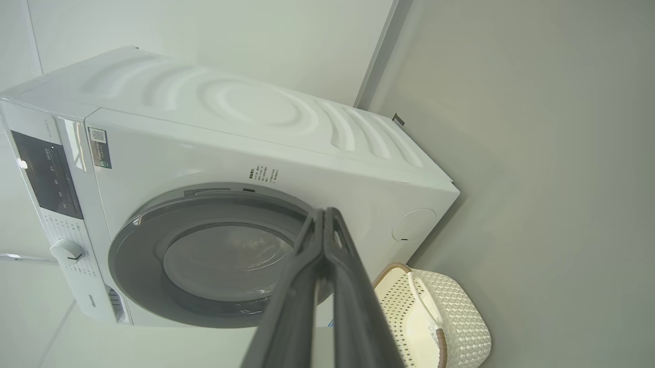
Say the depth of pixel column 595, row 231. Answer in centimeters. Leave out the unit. 31.1
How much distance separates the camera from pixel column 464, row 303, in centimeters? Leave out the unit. 42.7
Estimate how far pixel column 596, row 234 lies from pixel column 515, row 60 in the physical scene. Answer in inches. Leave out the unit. 12.0
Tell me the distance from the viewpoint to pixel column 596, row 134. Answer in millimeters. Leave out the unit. 321
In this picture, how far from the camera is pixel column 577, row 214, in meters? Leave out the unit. 0.334
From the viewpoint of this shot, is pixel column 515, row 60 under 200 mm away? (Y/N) N
